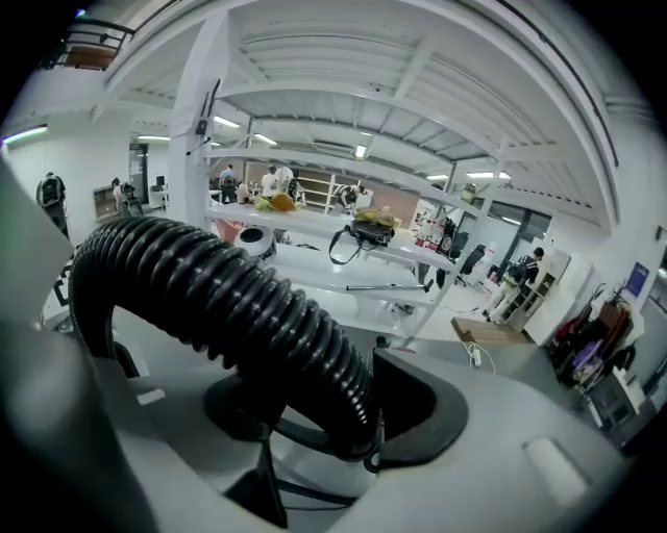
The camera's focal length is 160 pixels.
How far into the scene is the point at (373, 275), counting from the camera, in m? 1.40 meters
how far away is the point at (245, 240) from the camera in this shot
In m, please. 1.06 meters
From this vantage point, how far off is the point at (268, 153), in m? 0.75 meters
I want to know how far the point at (319, 275) is from the camera. In m, please. 1.23 meters
Out of the point at (405, 303) and the point at (379, 277), which is closer in? the point at (405, 303)
Guess how far the point at (339, 273) is from the lens. In m, please. 1.31 meters
Give the 3D distance separating the point at (339, 273) and the point at (379, 277). In m, please. 0.38 meters
From the point at (405, 303), how far is the point at (268, 153), in m? 1.41 meters
